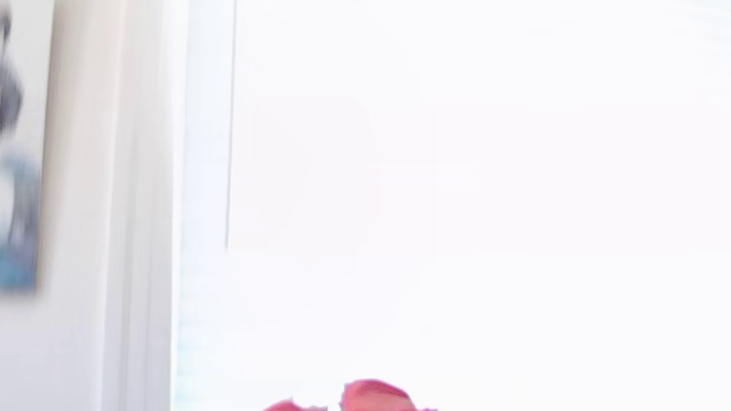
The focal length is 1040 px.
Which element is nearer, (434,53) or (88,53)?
(88,53)

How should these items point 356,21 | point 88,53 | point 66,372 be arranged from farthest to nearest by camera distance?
1. point 356,21
2. point 88,53
3. point 66,372

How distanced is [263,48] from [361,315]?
487 mm

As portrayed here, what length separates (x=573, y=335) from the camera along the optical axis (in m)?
1.755

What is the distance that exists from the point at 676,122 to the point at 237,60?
85.4cm

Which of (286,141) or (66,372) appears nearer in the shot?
(66,372)

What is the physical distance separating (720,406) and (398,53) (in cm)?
89.1

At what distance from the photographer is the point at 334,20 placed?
181.1cm

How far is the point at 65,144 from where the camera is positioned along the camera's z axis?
1.604 metres

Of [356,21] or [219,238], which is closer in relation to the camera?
[219,238]

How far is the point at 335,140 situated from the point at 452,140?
8.29 inches

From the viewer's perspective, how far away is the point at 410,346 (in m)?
1.682

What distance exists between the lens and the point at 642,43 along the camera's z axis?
195.6cm

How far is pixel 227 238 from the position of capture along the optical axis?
165.7cm

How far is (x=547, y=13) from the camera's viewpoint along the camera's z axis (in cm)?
192.1

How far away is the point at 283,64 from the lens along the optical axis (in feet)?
5.791

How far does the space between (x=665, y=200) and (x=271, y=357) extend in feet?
2.625

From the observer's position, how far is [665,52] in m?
1.963

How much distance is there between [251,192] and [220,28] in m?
0.297

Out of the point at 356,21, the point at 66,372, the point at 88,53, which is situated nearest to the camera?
the point at 66,372

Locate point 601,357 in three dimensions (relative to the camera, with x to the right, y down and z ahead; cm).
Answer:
(42.1, 26.5, 175.9)

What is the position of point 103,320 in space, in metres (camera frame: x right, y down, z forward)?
(-0.399, 0.177, 1.545)

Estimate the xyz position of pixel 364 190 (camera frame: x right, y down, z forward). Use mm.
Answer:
(-1, -25, 1737)
